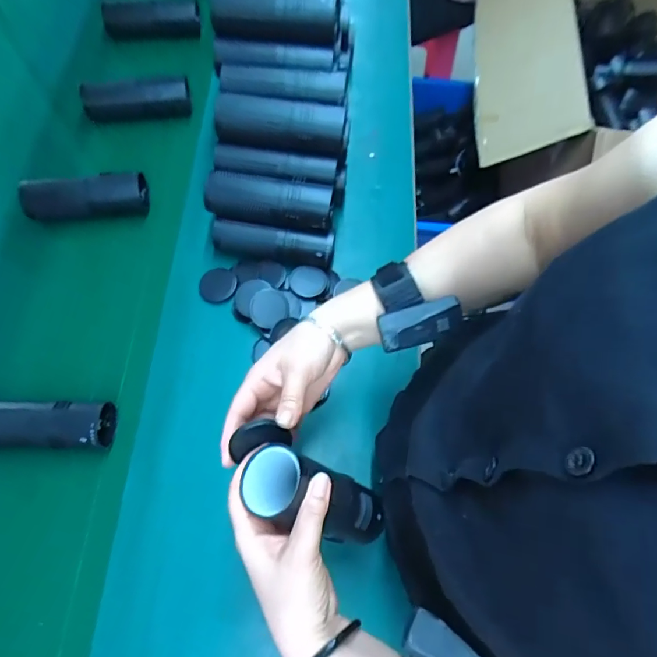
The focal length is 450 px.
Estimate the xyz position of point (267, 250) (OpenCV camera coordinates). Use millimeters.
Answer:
(-84, -108, 627)

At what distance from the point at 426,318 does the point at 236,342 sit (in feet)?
1.31

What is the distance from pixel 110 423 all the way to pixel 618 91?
1.33 metres

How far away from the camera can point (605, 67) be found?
112.4cm

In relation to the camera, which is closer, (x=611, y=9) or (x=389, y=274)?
(x=389, y=274)

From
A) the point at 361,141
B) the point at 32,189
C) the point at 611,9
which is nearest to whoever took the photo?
the point at 32,189

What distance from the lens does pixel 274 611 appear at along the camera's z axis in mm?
311

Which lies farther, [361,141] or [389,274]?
[361,141]

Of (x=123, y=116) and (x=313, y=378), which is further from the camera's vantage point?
(x=123, y=116)

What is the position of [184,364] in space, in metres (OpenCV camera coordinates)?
(-0.218, 0.055, 0.688)

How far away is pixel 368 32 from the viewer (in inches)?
34.86

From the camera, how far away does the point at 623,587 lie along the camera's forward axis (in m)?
0.15

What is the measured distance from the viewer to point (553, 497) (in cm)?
18.3

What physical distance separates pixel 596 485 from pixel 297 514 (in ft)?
0.71

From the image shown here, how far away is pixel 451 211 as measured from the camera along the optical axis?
129.8cm

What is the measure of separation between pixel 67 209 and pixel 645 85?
1392 millimetres

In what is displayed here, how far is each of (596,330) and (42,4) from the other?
1.39m

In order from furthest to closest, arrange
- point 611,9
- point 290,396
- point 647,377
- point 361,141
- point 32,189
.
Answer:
point 611,9 > point 361,141 > point 32,189 > point 290,396 > point 647,377

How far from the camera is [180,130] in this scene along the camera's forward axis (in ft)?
2.80

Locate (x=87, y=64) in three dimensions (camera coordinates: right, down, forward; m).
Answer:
(-0.448, -0.490, 0.842)

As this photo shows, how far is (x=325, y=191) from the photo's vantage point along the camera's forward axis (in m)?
0.58

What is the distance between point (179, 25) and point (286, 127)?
46.4 cm

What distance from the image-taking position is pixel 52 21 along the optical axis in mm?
1077
